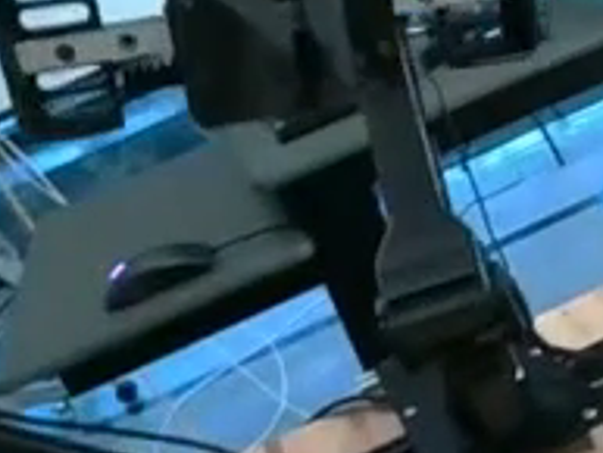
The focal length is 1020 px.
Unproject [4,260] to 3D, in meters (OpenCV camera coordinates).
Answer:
(-0.789, 0.102, 2.890)

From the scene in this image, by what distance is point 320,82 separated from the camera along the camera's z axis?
289 millimetres

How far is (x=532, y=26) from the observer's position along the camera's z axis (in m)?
0.371

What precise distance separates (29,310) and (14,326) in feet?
0.098

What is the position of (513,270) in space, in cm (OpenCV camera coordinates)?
(61.5, 12.6, 286.1)

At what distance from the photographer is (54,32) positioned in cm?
35.7

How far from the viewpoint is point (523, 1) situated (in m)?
0.367

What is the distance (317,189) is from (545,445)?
46.7 cm

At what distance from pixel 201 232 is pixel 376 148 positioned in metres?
0.552

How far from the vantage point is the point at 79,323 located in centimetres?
110.5

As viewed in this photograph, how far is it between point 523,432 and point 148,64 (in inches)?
16.23

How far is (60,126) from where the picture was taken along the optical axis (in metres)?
0.365

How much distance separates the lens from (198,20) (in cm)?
33.1

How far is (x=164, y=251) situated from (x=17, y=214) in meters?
2.286

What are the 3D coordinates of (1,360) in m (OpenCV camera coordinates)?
(-0.308, 0.143, 1.102)

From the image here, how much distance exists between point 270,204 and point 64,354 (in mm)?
284

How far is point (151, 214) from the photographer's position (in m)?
1.344

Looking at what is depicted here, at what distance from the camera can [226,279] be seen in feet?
3.485
